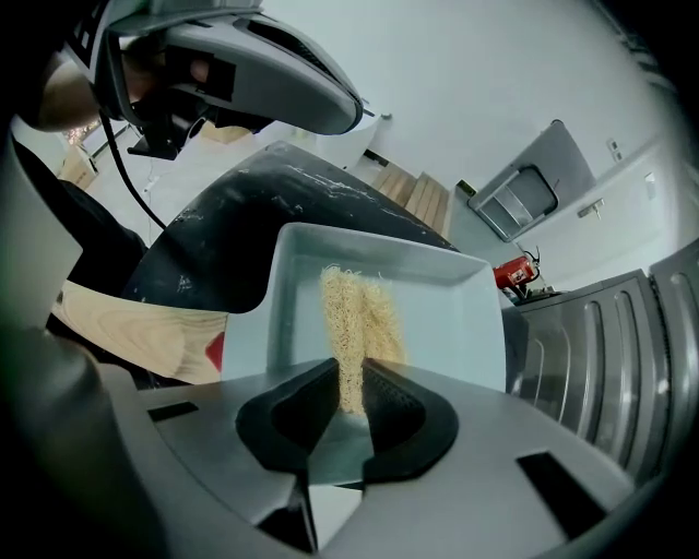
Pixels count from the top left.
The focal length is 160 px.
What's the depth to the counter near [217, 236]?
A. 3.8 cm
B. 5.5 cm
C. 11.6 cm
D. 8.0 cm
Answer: C. 11.6 cm
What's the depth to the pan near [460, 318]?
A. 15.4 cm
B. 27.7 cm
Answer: A. 15.4 cm
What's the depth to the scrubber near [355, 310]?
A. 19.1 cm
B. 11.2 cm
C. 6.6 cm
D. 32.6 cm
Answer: B. 11.2 cm
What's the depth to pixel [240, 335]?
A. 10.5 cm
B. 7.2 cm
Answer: B. 7.2 cm
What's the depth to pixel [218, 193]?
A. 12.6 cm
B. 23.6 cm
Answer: A. 12.6 cm
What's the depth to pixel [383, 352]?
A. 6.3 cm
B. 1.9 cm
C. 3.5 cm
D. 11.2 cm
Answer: D. 11.2 cm
